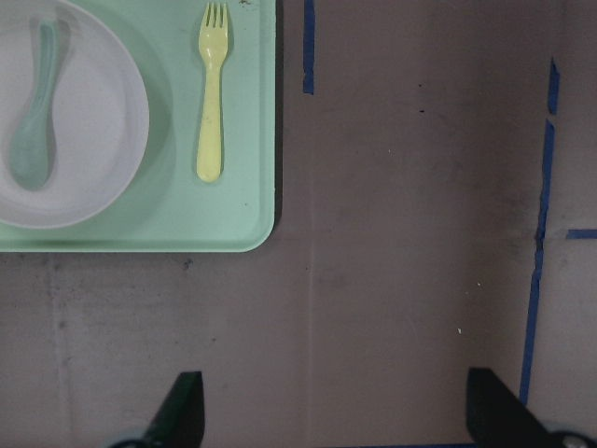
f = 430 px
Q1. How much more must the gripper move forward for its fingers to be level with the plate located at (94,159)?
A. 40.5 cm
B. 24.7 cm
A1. B.

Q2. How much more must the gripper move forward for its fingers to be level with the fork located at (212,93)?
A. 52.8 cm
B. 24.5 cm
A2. B.

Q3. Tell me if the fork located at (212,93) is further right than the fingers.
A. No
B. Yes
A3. A.

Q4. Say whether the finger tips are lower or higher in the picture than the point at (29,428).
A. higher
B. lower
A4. A.

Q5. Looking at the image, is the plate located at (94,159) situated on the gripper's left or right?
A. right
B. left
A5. B.

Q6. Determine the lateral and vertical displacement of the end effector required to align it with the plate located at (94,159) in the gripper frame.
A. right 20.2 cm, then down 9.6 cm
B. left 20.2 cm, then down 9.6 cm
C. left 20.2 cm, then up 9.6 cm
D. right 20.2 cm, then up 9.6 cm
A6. C.

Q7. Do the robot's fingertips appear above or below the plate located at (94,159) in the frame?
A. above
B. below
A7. B.

